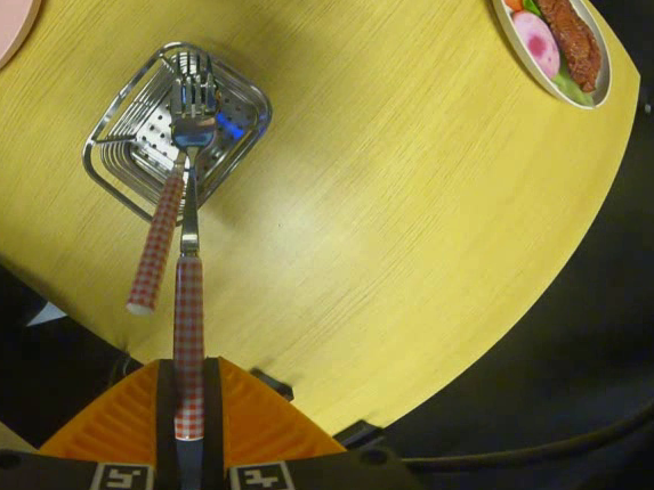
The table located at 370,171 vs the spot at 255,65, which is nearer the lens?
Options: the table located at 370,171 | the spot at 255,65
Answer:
the spot at 255,65
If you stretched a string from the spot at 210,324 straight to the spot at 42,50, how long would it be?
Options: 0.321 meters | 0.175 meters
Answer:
0.321 meters
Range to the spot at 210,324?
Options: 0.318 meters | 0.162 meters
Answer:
0.318 meters
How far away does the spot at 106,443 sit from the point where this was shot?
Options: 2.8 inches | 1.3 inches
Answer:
2.8 inches
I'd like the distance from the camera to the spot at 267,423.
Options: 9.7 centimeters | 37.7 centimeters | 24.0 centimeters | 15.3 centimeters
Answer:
9.7 centimeters
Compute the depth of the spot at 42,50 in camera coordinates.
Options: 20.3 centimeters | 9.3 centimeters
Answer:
20.3 centimeters
